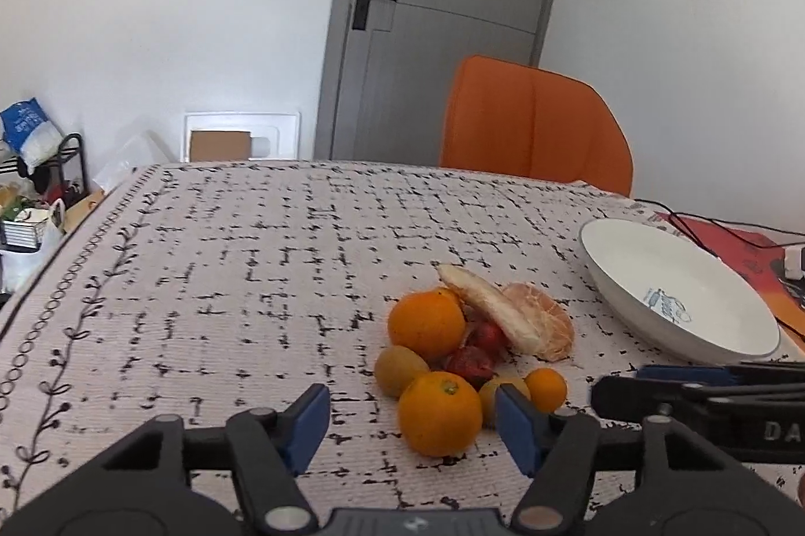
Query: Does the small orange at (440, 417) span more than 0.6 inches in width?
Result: yes
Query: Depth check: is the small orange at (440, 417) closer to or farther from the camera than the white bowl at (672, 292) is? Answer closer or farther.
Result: closer
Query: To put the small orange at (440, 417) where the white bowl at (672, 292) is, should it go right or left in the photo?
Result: right
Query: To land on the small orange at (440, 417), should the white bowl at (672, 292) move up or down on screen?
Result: down
